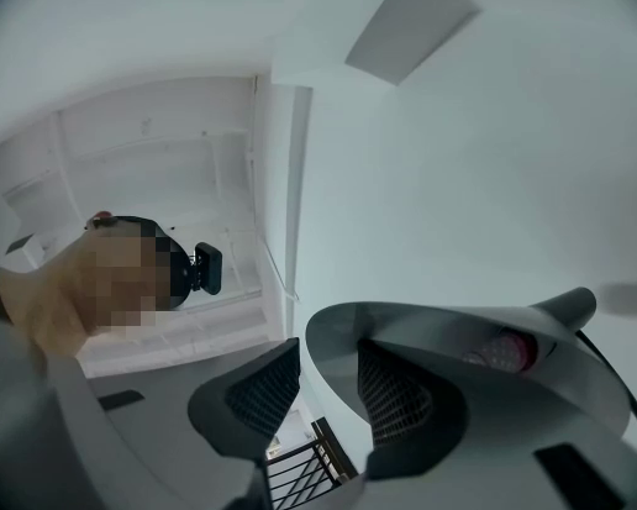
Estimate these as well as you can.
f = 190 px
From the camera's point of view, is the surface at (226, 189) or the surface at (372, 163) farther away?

The farther one is the surface at (226, 189).

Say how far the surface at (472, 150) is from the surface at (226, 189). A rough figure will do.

I get 184 cm.

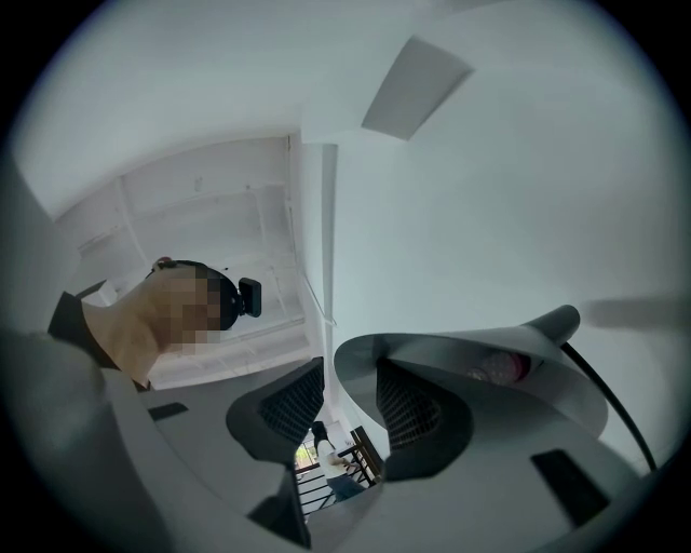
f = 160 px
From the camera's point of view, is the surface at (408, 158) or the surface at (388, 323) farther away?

The farther one is the surface at (388, 323).

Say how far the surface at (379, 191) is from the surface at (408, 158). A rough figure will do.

I get 15 cm.

